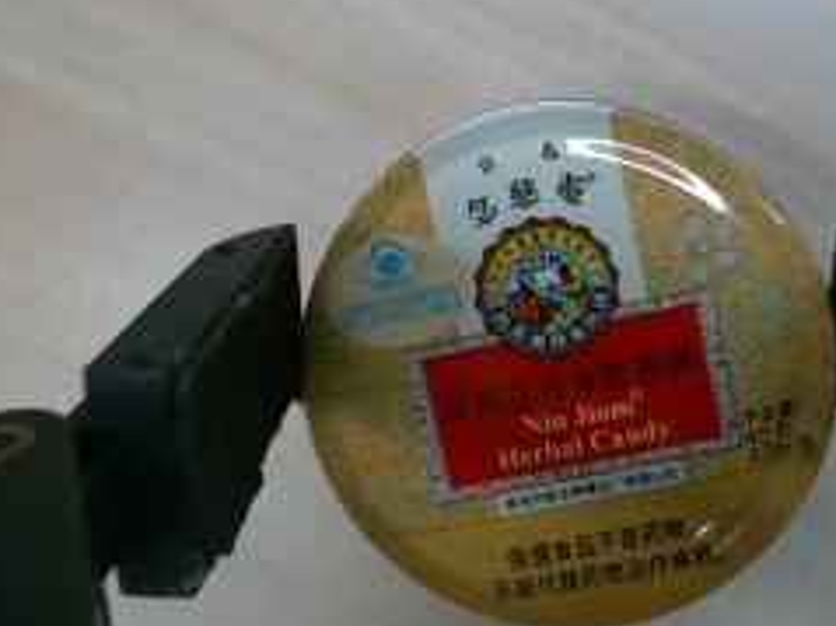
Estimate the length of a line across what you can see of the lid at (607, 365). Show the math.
Real span ≈ 5.8 cm
Opposite edges: (309, 365), (834, 365)
Apparent span = 834 - 309 = 525 px
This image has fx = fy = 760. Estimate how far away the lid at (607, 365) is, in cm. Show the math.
Depth = focal length * real span / apparent span = 760 * 5.8 / 525 = 8.4 cm
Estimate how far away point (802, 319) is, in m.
0.082
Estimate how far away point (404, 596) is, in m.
0.127
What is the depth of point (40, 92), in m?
0.124
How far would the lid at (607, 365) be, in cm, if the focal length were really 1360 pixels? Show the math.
Depth = focal length * real span / apparent span = 1360 * 5.8 / 525 = 15.0 cm
